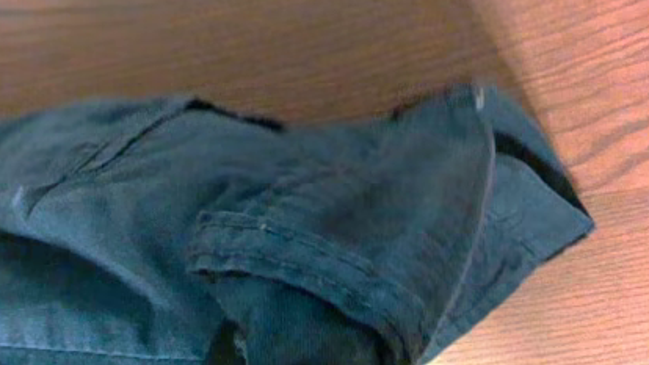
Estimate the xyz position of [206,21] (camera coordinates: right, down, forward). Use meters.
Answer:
(-0.094, -0.128, 0.389)

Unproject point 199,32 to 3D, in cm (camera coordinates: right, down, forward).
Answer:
(-9.9, -11.9, 39.0)

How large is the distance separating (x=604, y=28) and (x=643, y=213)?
13.4 cm

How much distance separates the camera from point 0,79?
1.312ft

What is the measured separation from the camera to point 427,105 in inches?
14.97

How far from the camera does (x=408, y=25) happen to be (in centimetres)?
38.4

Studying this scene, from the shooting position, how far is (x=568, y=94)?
38.3 cm

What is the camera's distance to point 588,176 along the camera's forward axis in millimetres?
387

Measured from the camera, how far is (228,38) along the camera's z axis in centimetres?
39.0

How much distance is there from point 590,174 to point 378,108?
0.157m

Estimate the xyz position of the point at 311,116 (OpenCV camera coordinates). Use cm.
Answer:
(-1.1, -5.1, 39.1)

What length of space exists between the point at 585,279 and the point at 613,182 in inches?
2.87

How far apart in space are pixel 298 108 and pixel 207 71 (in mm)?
78

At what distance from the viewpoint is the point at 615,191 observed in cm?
38.7

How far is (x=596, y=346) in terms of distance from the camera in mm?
396

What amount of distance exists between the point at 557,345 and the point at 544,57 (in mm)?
211

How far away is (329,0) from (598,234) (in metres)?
0.259

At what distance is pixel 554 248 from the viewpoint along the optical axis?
387 millimetres
